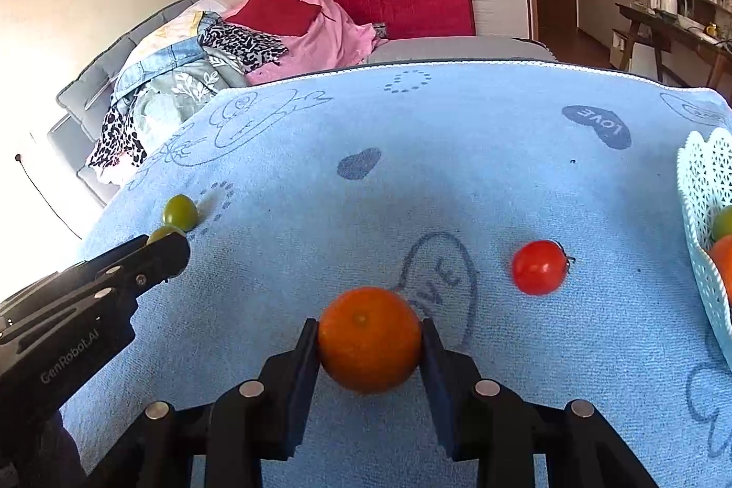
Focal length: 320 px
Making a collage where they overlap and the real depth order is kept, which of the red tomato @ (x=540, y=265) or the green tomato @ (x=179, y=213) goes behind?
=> the green tomato
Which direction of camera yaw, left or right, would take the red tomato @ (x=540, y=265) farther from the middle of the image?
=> left
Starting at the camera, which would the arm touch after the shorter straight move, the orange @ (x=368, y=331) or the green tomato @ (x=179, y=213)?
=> the orange
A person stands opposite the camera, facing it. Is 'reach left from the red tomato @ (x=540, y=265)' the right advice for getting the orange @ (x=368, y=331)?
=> no
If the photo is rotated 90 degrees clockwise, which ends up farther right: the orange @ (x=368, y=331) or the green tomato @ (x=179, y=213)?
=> the green tomato
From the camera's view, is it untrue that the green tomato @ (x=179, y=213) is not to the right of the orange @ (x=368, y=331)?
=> no
